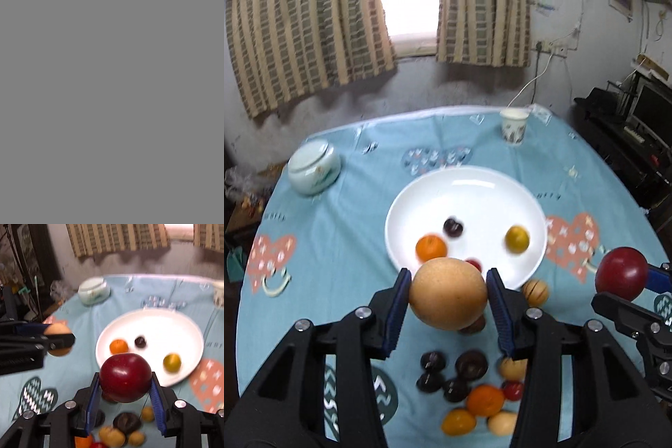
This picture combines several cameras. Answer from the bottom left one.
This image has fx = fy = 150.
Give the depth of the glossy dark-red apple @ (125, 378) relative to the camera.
0.096 meters
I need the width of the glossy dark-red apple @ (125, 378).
0.038 meters
